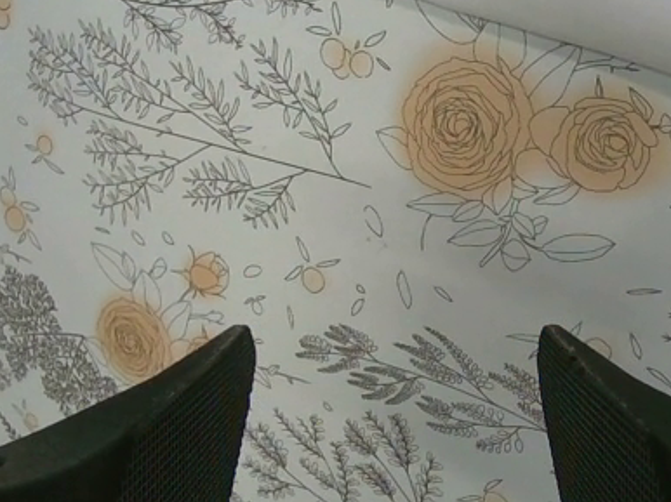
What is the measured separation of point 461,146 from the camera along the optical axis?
7.96 inches

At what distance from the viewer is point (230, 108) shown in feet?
0.79

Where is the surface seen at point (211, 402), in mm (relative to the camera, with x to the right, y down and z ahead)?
(-21, 25, 117)

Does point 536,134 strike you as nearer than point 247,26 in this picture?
Yes

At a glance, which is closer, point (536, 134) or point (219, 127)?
point (536, 134)

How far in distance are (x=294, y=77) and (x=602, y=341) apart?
0.418ft

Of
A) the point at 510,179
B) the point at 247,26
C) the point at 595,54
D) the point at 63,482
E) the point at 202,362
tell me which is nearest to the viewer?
the point at 63,482

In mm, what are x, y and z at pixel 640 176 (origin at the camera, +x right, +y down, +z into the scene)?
(83, -20, 179)

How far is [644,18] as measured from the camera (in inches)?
6.64

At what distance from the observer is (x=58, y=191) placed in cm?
29.3

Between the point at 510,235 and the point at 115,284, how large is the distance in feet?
0.56

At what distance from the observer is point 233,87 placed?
0.24m

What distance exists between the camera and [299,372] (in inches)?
10.02

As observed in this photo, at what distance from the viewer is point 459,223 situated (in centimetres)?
20.9

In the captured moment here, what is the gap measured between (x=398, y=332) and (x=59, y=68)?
16.7 cm

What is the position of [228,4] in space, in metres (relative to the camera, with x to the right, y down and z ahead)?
(-0.035, -0.082, 0.230)

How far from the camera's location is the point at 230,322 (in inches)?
10.44

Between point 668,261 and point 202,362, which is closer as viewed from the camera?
point 202,362

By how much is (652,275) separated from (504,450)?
77 millimetres

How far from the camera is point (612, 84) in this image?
0.18 m

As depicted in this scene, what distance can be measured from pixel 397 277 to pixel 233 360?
100 millimetres

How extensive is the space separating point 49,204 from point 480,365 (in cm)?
19.3

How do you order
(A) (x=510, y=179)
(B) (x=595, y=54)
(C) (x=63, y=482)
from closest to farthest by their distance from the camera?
(C) (x=63, y=482)
(B) (x=595, y=54)
(A) (x=510, y=179)
